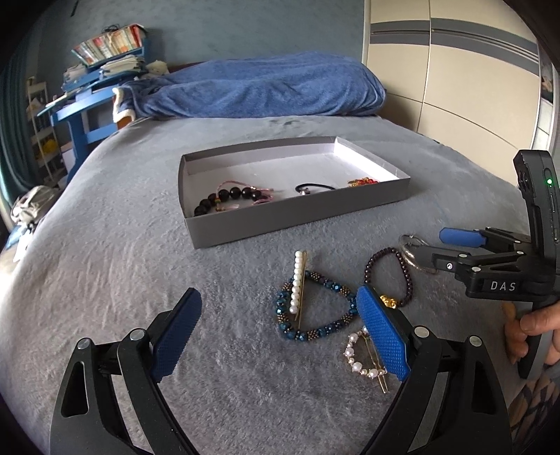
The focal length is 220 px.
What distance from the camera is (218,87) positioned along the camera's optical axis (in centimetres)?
82.9

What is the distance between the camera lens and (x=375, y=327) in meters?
0.083

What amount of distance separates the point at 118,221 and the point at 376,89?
1.236m

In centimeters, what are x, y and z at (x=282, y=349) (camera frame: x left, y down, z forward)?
(-0.1, 7.6, 12.4)

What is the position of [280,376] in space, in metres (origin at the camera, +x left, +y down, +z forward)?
(0.000, 0.087, 0.109)

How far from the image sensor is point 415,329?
0.217ft

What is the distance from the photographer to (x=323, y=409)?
0.296ft

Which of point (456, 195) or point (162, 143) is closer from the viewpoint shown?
point (456, 195)

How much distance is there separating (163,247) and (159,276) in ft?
0.125

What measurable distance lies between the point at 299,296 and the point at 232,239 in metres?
0.085

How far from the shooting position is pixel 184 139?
513 mm

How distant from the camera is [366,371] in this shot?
0.349 ft

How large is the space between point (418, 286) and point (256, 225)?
16.1 centimetres

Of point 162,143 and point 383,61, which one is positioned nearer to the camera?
point 162,143

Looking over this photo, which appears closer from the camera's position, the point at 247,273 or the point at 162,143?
the point at 247,273

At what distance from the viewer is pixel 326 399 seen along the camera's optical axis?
0.095 m

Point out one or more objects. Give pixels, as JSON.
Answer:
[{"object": "wardrobe", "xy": [455, 70]}, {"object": "dark maroon bead bracelet", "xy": [388, 277]}, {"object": "blue bead bracelet", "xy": [315, 308]}, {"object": "black bead bracelet", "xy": [227, 198]}, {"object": "black hair tie", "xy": [313, 188]}, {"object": "pearl ring clip", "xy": [364, 357]}]

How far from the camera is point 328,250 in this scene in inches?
7.78
